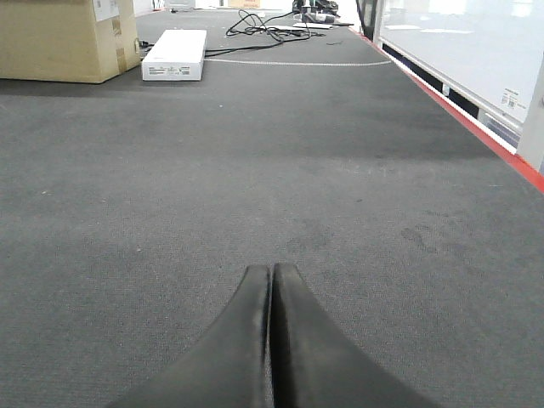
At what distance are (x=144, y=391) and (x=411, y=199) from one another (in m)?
0.498

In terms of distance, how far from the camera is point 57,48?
0.964 metres

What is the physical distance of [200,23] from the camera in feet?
7.517

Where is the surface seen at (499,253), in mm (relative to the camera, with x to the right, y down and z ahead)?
(226, 63, 422)

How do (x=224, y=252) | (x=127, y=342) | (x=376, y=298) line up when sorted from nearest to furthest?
(x=127, y=342) → (x=376, y=298) → (x=224, y=252)

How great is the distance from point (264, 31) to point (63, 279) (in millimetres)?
1748

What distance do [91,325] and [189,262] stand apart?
0.100 metres

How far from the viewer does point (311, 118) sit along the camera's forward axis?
31.86 inches

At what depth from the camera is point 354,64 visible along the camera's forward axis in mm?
1292

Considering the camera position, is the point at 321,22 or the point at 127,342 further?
the point at 321,22

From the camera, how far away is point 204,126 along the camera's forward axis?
2.475ft

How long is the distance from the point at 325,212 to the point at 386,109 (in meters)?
0.460

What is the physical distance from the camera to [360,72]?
46.55 inches

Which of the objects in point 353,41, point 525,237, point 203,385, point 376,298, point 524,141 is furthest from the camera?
point 353,41

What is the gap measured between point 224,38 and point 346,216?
4.714 ft

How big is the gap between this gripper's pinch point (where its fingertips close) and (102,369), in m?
0.228

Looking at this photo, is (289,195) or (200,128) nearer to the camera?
(289,195)

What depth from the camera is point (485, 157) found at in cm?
64.1

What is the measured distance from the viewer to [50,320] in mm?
330

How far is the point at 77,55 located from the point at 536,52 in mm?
909

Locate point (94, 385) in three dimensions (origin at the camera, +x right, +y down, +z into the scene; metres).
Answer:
(-0.117, 0.130, 0.282)

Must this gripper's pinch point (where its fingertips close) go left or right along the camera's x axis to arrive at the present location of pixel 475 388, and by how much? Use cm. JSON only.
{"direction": "right", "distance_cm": 13.8}

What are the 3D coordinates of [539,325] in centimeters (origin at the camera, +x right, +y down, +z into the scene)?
(21.4, 10.8, 33.8)

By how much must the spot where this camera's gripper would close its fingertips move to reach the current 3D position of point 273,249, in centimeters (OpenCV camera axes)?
(0.2, 2.9, 29.9)

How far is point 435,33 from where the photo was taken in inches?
43.55

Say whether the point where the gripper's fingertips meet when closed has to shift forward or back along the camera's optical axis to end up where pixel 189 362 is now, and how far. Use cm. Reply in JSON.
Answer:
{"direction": "back", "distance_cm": 5.0}

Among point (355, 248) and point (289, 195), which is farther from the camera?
point (289, 195)
